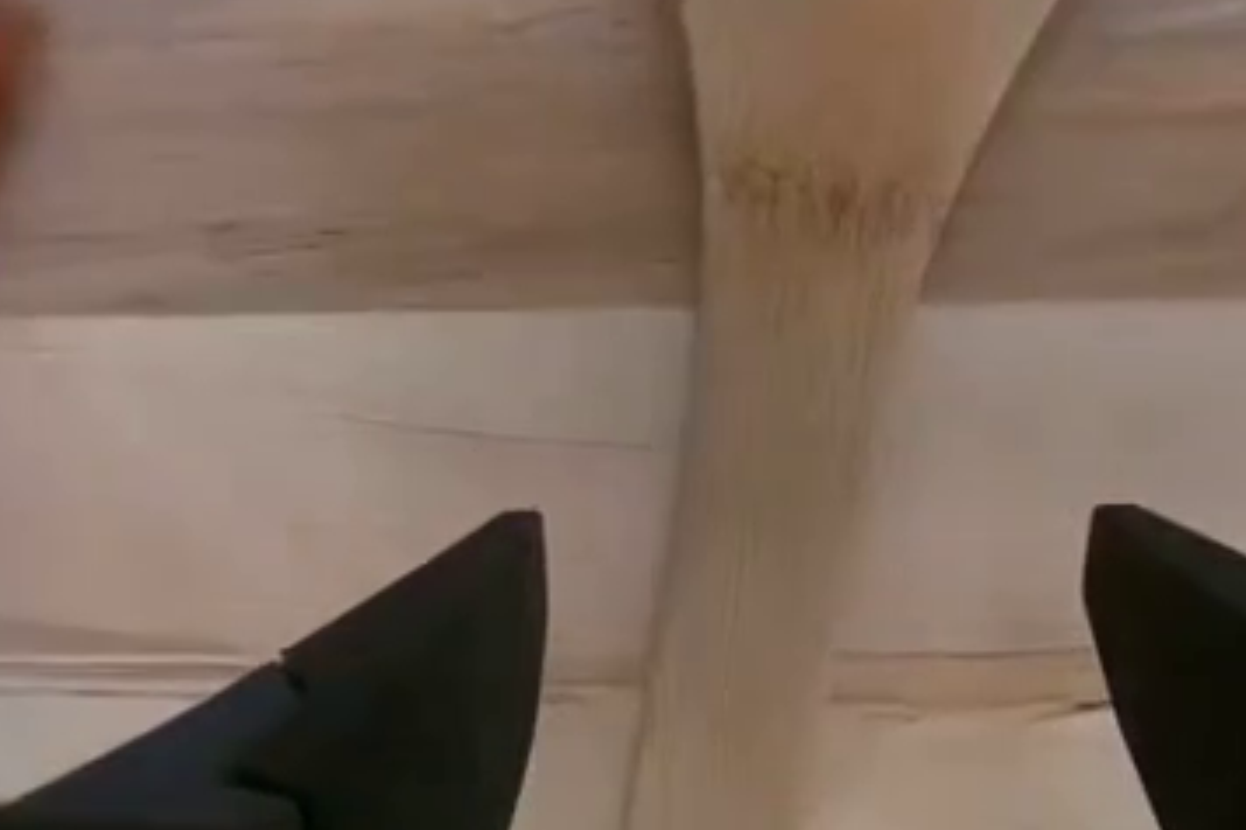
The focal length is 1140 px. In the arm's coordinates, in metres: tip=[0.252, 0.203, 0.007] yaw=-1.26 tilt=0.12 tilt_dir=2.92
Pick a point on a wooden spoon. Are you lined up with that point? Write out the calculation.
Wooden spoon: pixel (792, 390)
Going straight down, the gripper lands at: (832, 435)
Gap right in the image ≈ -0.004 m
Gap up in the image ≈ 0.006 m
Image right, in the arm's axes = (cos(yaw), sin(yaw)) = (cos(-1.26), sin(-1.26)) = (0.306, -0.952)
Image up, in the arm's axes = (-sin(yaw), cos(yaw)) = (0.952, 0.306)
Move = gap right × image right + gap up × image up = -0.004 × (0.306, -0.952) + 0.006 × (0.952, 0.306) = (0.004, 0.006) m
New position = tip + move = (0.252, 0.203) + (0.004, 0.006) = (0.256, 0.209) m
Length of the move = √(0.004² + 0.006²) = 0.007 m
Lined up (within 0.02 m)? 0.007 < 0.02, so yes
